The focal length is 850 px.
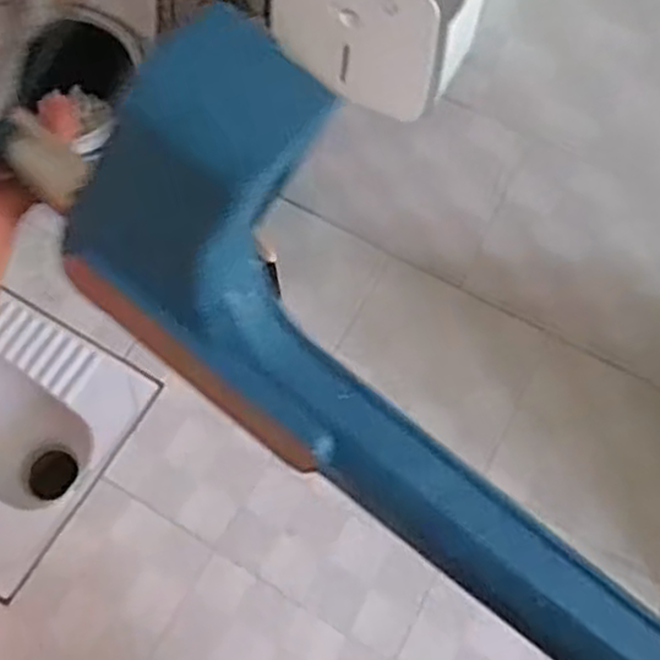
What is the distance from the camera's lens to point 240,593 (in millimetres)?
1287

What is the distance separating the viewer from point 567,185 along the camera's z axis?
117.1 centimetres

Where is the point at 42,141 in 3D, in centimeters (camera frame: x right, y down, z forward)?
(-11.5, -7.5, 32.8)

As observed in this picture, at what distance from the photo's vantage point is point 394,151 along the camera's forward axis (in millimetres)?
1262

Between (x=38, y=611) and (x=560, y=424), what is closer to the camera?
(x=38, y=611)

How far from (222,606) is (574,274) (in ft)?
2.354

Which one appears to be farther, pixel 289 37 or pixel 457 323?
pixel 457 323

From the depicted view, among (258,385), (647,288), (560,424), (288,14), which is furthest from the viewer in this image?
(560,424)

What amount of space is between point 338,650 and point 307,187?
0.727 metres

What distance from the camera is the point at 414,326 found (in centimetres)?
153.5

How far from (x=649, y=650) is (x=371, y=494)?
114 millimetres

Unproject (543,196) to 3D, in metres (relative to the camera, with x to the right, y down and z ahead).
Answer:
(0.299, -0.190, 1.210)

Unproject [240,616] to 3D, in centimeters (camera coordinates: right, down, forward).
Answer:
(-13.1, 40.8, 127.6)

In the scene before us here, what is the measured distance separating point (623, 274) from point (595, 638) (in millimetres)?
1011

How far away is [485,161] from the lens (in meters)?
1.199

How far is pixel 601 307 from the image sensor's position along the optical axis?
1.346 metres

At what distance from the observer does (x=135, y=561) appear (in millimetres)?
1305

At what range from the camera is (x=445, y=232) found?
1391mm

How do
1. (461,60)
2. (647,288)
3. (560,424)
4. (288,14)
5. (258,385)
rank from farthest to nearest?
(560,424)
(647,288)
(461,60)
(288,14)
(258,385)

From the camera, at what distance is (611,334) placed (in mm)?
1383

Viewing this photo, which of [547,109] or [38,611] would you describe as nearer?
[547,109]

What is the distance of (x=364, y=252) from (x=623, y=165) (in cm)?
54.1

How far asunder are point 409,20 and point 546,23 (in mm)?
184
